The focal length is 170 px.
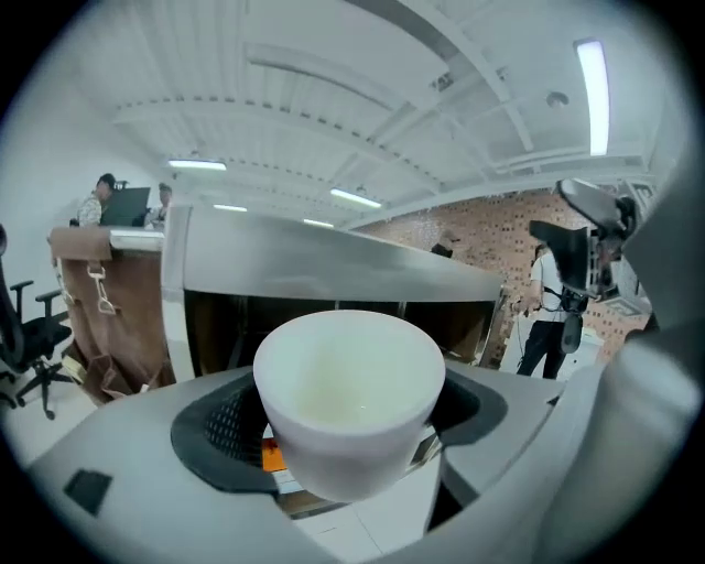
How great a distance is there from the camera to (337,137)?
1919 mm

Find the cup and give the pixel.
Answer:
(350, 396)

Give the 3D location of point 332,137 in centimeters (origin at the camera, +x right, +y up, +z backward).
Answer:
(-23.7, 196.7, -189.1)

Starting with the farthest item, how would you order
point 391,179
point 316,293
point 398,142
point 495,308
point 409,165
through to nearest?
point 391,179, point 409,165, point 398,142, point 495,308, point 316,293

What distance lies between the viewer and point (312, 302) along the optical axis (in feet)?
2.11

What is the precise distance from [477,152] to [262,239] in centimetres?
271.2

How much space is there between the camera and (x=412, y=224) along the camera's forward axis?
364.6 cm

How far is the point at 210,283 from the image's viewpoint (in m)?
0.15

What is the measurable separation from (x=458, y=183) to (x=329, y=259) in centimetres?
364.7

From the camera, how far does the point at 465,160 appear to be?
77.33 inches

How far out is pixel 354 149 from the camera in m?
2.11

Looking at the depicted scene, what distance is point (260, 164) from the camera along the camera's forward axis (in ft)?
9.66

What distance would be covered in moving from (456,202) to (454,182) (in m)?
0.46

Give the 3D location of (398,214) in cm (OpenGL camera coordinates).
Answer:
(127.3, 168.2, -407.7)

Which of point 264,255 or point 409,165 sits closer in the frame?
point 264,255

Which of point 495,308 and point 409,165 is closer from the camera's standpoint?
point 495,308

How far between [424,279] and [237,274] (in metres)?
0.27

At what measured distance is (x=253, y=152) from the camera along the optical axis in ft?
8.08

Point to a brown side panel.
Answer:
[111,321]
